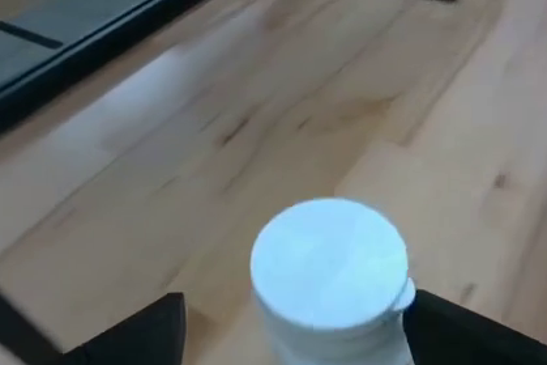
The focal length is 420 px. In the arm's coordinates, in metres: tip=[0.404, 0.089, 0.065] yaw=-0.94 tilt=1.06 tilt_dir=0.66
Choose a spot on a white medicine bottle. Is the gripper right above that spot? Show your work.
White medicine bottle: pixel (329, 312)
Spot straight below the gripper: (293, 311)
Offset right in the picture ≈ 0.007 m
Offset up in the picture ≈ -0.008 m
Picture right, in the arm's axes = (cos(yaw), sin(yaw)) = (cos(-0.94), sin(-0.94)) = (0.590, -0.808)
Picture up, in the arm's axes = (-sin(yaw), cos(yaw)) = (0.808, 0.590)
Move = offset right × picture right + offset up × picture up = 0.007 × (0.590, -0.808) + (-0.008) × (0.808, 0.590) = (-0.002, -0.010) m
New position = tip + move = (0.404, 0.089) + (-0.002, -0.010) = (0.402, 0.079) m
Length of the move = √((-0.002)² + (-0.010)²) = 0.010 m
Lined up (within 0.02 m)? 0.010 < 0.02, so yes
